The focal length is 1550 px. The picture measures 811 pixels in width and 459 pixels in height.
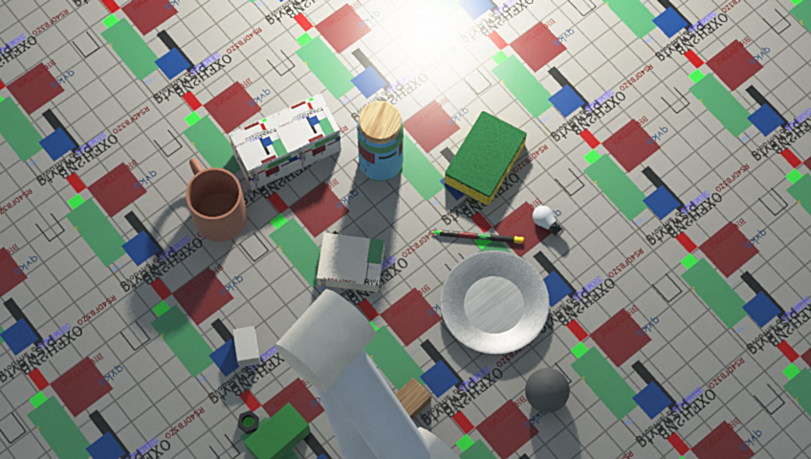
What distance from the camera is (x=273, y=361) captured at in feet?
6.795

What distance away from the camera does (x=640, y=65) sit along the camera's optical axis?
2230 millimetres

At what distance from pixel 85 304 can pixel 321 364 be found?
0.752 m

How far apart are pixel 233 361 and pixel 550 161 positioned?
52.3cm

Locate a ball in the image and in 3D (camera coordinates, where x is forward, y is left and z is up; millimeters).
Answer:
[547, 390], at (2000, -184, -208)

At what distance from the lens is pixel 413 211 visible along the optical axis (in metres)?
2.148

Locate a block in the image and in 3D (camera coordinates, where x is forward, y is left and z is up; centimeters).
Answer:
[277,434], at (199.1, 16.4, -26.4)

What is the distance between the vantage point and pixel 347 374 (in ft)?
4.812

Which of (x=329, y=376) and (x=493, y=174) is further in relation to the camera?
(x=493, y=174)

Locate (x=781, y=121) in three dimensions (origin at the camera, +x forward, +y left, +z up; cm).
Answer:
(220.0, -53.5, 15.3)

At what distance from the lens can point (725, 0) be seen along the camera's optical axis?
89.29 inches

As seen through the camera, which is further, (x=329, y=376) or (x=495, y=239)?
(x=495, y=239)

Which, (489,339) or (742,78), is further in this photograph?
(742,78)

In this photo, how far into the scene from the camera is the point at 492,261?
6.918 feet

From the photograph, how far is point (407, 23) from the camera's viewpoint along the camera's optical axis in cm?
225.2

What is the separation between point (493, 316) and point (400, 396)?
0.175 m

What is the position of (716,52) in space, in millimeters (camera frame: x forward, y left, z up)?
(2238, -450, 257)

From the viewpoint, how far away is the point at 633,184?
2.165m

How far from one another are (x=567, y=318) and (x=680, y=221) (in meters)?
0.215
